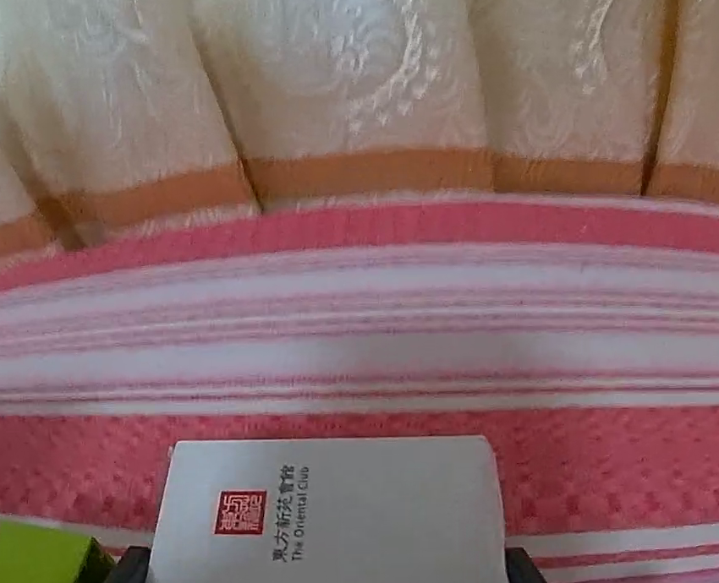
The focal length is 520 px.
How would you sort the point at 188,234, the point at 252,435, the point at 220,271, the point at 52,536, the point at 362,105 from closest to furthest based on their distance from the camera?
the point at 52,536 → the point at 252,435 → the point at 220,271 → the point at 362,105 → the point at 188,234

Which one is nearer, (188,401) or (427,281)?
(188,401)

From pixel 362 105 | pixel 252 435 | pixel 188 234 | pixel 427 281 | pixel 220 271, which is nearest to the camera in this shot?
pixel 252 435

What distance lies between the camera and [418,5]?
10.15 inches

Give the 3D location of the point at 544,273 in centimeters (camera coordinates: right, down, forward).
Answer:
(8.9, -1.2, 24.1)

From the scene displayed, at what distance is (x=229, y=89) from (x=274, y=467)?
0.258m

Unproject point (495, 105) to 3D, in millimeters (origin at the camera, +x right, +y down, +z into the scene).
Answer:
(83, -118, 300)

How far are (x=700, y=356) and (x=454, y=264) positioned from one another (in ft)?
0.405

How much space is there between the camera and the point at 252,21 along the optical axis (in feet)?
0.888

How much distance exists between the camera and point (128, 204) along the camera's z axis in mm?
327

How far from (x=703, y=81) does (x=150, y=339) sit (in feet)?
1.172

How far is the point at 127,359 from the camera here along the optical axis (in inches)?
8.59

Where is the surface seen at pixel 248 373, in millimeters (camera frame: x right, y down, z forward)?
(-44, 32, 200)

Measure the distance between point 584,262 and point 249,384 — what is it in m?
0.173

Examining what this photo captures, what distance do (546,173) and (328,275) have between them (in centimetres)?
16.7

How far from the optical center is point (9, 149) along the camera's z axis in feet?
0.995

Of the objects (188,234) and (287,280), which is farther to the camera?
(188,234)

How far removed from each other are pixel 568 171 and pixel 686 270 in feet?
0.353

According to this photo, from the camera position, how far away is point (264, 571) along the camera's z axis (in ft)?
0.296

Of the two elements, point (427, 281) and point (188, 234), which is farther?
point (188, 234)

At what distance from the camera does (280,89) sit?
297 mm

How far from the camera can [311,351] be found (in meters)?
0.208

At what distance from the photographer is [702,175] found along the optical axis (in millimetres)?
302
